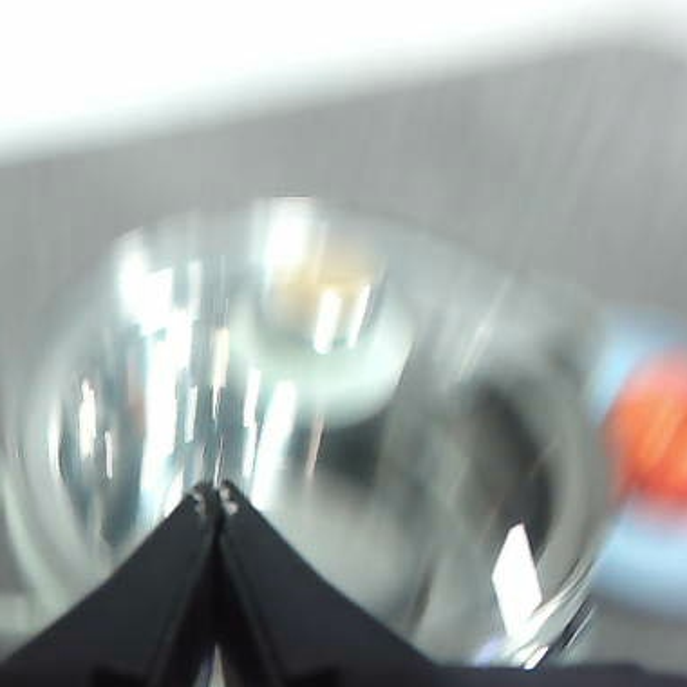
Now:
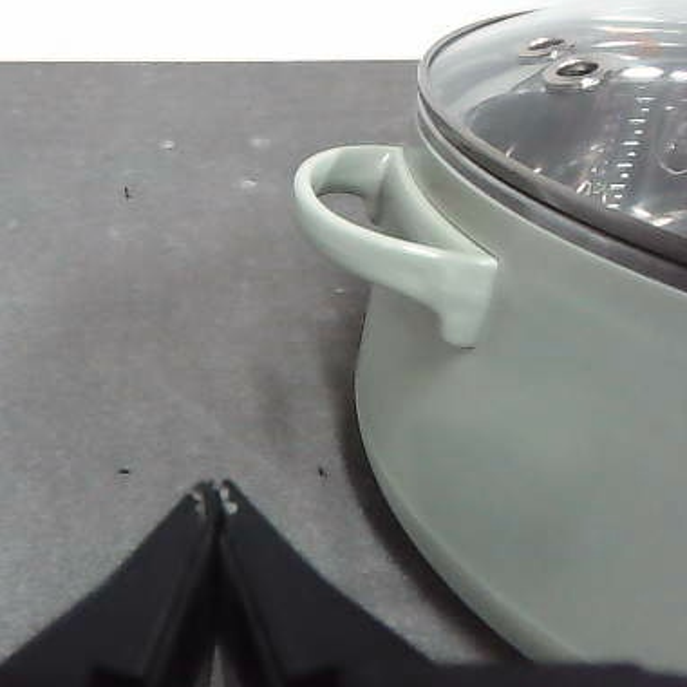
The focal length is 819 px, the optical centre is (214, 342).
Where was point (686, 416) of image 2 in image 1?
out of view
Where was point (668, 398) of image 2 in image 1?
out of view
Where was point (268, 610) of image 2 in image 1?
on the gripper
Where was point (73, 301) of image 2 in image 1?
out of view
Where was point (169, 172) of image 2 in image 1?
out of view
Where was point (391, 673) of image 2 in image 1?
on the gripper
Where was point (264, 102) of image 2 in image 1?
out of view
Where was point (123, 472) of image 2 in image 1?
out of view
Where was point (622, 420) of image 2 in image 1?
out of view
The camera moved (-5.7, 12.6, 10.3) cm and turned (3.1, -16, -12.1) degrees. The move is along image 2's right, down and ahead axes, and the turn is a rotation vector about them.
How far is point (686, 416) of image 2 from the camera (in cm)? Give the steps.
Same point in image 1: out of view, so can't triangulate
Depth ≈ 16.4 cm
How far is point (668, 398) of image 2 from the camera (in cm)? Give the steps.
Same point in image 1: out of view, so can't triangulate
Depth ≈ 16.5 cm
